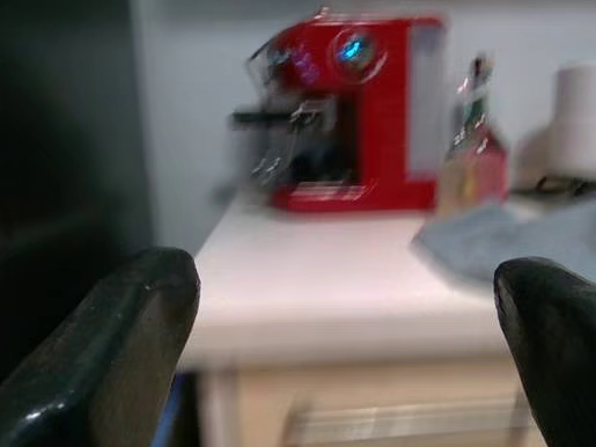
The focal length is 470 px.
I'd like to know the distance between pixel [429, 190] and pixel [350, 398]. (Unit: m) Round it.
0.41
I'd like to know the distance between pixel [480, 242] and pixel [263, 339]. (Unit: m) Round it.
0.27
I'd like to know the distance between pixel [427, 212] and pixel [285, 386]. (Unit: m) Round it.
0.42
